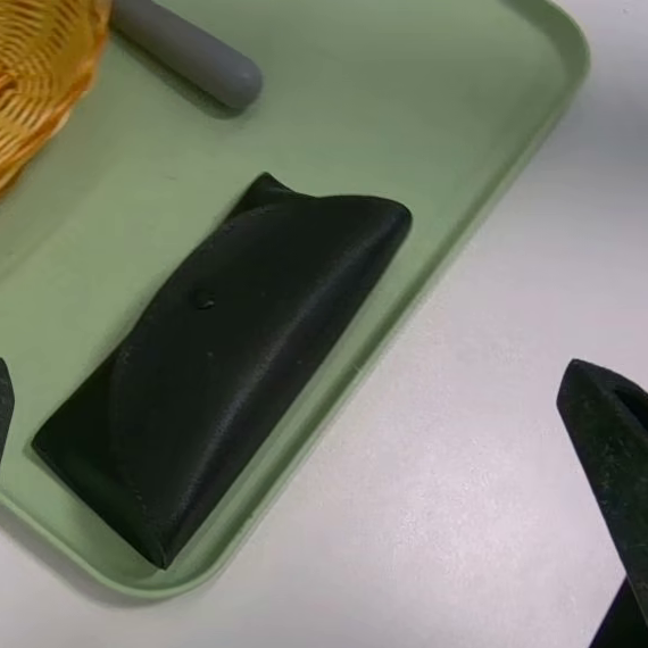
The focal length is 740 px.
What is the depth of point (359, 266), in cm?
29.1
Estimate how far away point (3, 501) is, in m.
0.274
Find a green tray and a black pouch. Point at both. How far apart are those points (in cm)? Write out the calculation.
Green tray: pixel (417, 86), depth ≈ 36.7 cm
Black pouch: pixel (149, 441), depth ≈ 26.0 cm
Gap across the image ≈ 21.2 cm
Depth gap = 36.7 - 26.0 = 10.7 cm
Straight-line distance = √(gap across the image² + depth gap²) = √(21.2² + 10.7²) = 23.7 cm
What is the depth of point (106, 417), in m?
0.271
